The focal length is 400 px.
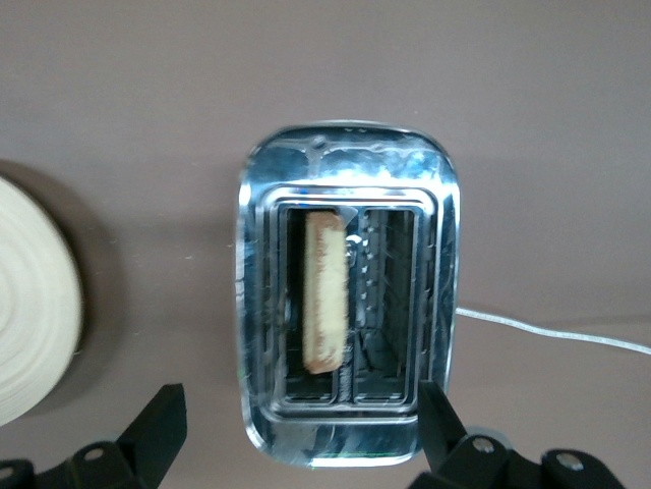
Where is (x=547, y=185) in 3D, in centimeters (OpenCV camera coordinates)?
(24.8, -6.8, 44.2)

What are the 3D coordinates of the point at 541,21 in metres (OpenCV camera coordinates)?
(0.229, -0.240, 0.417)

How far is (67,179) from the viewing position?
0.42 m

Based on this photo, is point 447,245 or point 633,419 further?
point 633,419

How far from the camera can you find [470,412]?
0.48 meters

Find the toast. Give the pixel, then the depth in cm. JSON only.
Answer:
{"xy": [326, 305], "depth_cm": 23.3}

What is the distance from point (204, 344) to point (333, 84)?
0.33 m

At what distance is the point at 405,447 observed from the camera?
289 mm

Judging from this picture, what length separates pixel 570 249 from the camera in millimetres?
453

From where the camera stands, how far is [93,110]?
0.41m

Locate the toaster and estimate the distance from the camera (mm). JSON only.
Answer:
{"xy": [346, 439], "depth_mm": 287}

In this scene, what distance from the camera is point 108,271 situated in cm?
44.1

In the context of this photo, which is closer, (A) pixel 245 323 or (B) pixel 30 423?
(A) pixel 245 323

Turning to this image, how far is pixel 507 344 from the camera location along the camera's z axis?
1.531 feet

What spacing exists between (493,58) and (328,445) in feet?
1.36

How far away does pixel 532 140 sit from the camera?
0.43 metres

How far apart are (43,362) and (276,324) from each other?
321 millimetres

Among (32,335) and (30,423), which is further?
(30,423)

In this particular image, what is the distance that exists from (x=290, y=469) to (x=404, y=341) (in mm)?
293
